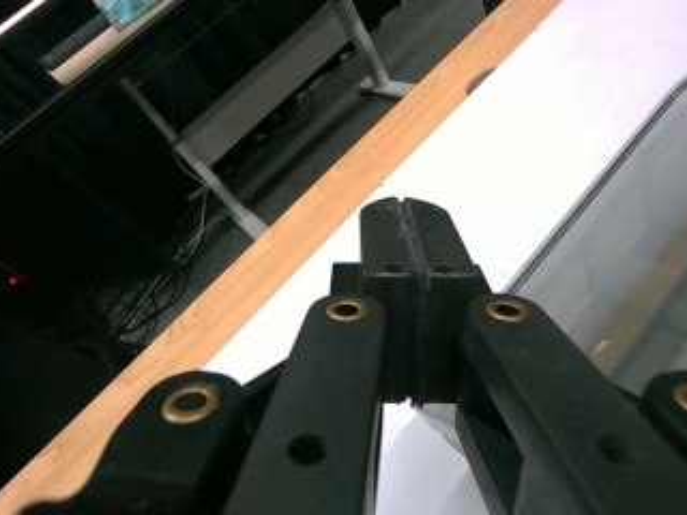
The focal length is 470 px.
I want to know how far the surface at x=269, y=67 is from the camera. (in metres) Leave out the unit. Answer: 1.622
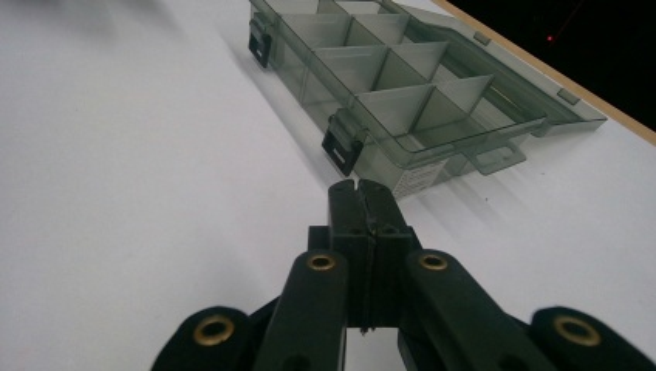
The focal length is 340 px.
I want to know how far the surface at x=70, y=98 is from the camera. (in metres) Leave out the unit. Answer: 0.194
